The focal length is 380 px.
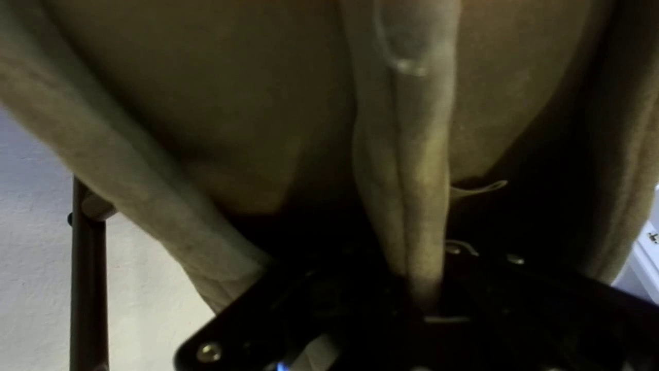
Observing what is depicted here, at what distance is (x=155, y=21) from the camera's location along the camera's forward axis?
0.080 m

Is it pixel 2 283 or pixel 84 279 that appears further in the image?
pixel 2 283

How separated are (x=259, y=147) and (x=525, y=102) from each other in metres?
0.074

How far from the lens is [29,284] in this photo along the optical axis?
1.481 ft

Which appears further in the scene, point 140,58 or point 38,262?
point 38,262

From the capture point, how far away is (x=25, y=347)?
42.6 centimetres

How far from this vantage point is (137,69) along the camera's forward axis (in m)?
0.086

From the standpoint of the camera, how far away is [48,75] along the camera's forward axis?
3.08 inches

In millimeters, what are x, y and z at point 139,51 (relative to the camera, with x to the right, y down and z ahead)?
(-42, -30, 83)

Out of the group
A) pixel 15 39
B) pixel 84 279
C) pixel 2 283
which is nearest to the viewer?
pixel 15 39

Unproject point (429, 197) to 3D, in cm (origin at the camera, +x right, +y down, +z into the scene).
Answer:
(2.5, 0.3, 9.7)

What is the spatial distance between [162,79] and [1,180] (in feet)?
1.736

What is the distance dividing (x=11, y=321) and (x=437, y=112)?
53.5 cm

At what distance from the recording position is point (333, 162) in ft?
0.355

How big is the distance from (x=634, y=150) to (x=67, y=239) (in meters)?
0.605

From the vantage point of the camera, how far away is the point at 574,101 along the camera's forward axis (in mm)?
107

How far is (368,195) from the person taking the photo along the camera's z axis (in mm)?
104

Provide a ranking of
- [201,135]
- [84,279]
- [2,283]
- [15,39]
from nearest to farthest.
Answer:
[15,39] < [201,135] < [84,279] < [2,283]

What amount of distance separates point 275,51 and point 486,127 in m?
0.063

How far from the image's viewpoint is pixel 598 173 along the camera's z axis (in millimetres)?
112

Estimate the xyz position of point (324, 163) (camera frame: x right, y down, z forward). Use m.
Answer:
(-0.002, -0.007, 0.108)

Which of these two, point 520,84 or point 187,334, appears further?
point 187,334
